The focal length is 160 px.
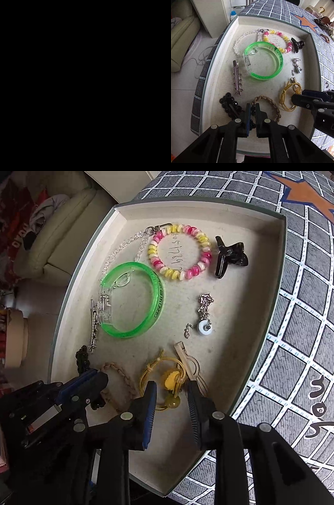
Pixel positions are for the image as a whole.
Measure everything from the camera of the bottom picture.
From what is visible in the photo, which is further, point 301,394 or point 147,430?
point 301,394

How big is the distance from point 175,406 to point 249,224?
0.19 m

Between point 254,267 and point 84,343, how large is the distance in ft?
0.69

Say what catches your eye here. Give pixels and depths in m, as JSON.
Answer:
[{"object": "tan flat clip", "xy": [190, 363], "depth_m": 0.134}]

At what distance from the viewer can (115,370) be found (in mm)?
163

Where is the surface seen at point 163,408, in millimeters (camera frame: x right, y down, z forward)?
(-3, 65, 136)

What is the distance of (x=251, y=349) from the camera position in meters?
0.11

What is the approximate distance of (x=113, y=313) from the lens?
169mm

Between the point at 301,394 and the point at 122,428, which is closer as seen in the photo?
the point at 122,428

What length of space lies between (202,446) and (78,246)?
3.546 feet

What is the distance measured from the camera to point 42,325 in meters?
1.24

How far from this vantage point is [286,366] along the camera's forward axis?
4.16 inches

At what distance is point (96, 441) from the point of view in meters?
0.06

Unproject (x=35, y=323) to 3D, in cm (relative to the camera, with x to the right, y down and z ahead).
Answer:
(-148.7, -19.1, 132.5)

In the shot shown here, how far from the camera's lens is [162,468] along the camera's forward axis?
0.14 metres

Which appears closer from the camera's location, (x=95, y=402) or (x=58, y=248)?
(x=95, y=402)

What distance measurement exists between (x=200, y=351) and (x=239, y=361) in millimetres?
35

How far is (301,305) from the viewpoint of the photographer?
10.2 cm
